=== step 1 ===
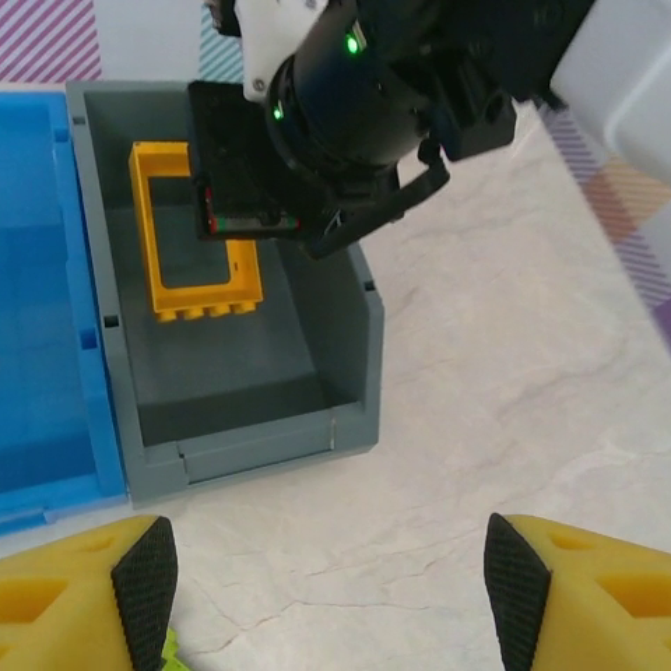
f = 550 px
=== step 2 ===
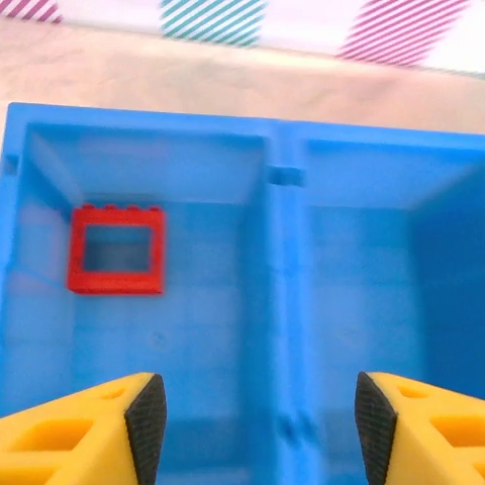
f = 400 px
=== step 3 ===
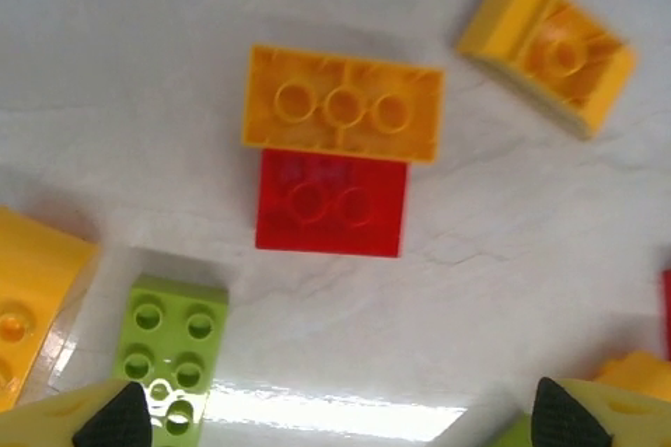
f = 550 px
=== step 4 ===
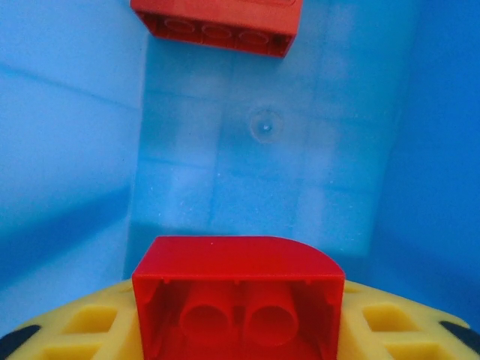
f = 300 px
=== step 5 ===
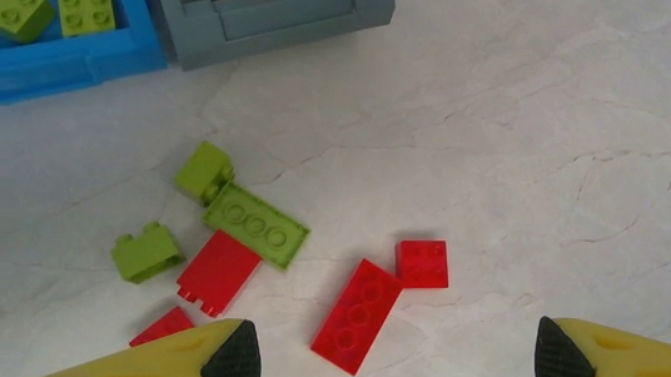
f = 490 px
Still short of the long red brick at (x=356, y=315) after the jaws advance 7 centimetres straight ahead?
yes
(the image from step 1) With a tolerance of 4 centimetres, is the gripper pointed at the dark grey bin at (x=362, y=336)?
no
